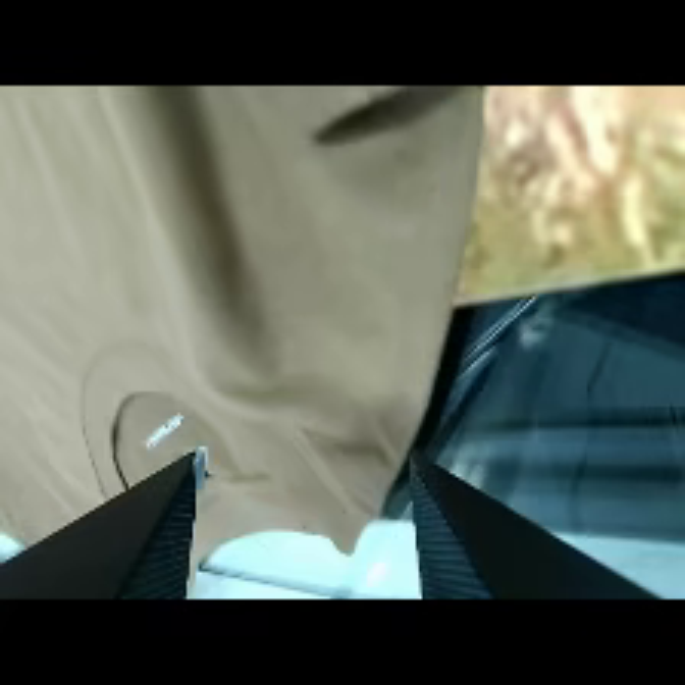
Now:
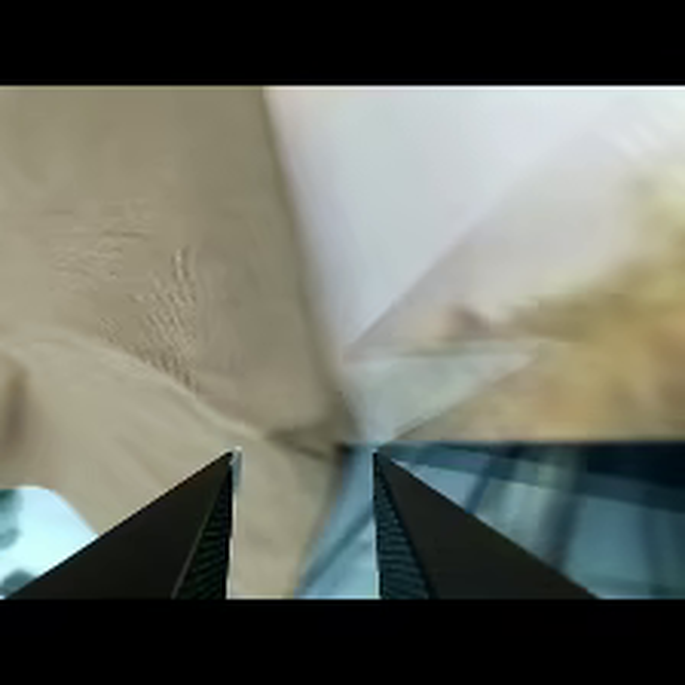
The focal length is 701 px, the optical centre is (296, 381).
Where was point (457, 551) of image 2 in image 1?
on the gripper
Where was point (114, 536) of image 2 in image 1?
on the gripper
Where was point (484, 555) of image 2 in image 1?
on the gripper
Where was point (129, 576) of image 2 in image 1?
on the gripper
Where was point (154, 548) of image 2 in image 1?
on the gripper
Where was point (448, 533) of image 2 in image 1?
on the gripper
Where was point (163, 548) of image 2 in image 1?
on the gripper
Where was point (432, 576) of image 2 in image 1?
on the gripper
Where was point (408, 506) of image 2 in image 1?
on the gripper
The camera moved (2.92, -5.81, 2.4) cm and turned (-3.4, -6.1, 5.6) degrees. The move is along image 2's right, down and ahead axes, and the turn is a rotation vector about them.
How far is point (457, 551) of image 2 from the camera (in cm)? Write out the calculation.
Same point in image 1: it moves with the camera, so can't triangulate
Depth ≈ 13.9 cm
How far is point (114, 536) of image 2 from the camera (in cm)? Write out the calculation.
Same point in image 1: it moves with the camera, so can't triangulate
Depth ≈ 14.2 cm
